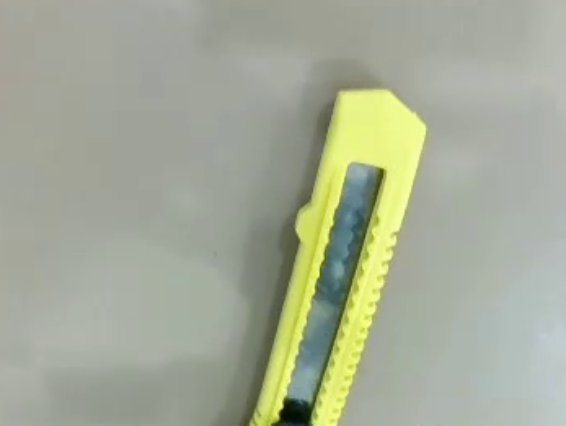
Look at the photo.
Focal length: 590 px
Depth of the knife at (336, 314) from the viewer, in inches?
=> 6.1 inches
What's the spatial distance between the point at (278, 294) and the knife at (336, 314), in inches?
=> 0.7 inches
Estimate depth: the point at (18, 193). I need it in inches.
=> 5.6 inches
